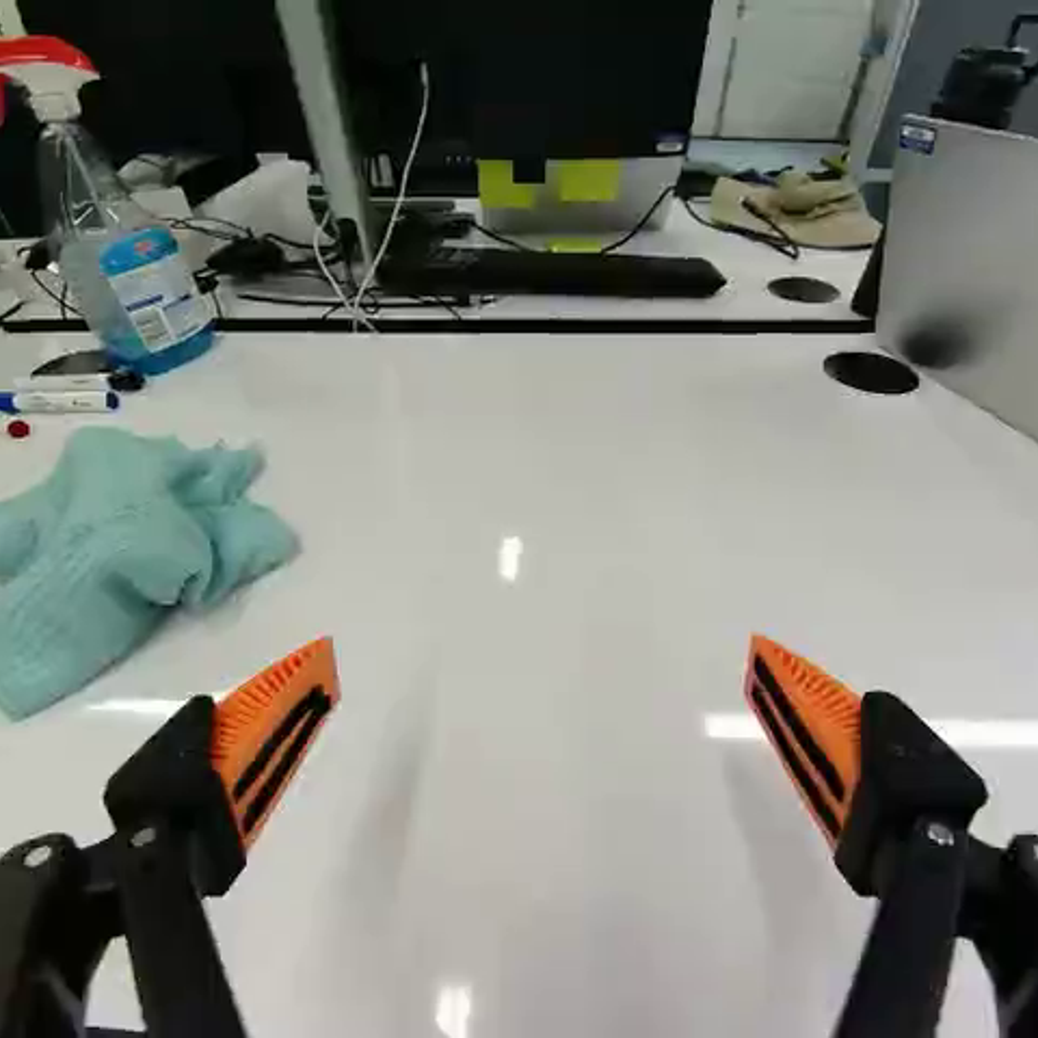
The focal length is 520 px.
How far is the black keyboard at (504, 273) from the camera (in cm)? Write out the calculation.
True size ~ 42.6 cm
Opposite edges: (379, 273), (719, 273)
Size in the image = 719 - 379 = 340 px
Depth = focal length * true size / size in the image = 520 * 42.6 / 340 = 65.2 cm
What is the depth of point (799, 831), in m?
0.21
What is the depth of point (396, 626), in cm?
28.8
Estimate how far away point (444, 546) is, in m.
0.34
